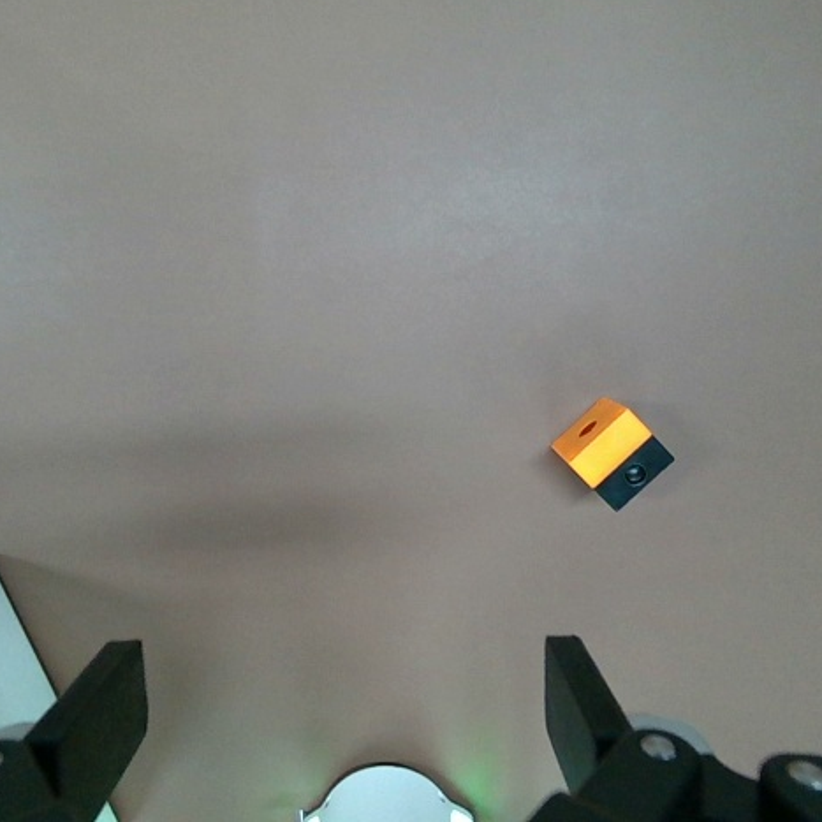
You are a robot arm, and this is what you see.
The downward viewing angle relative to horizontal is 80°.
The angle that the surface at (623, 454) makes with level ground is 1°.
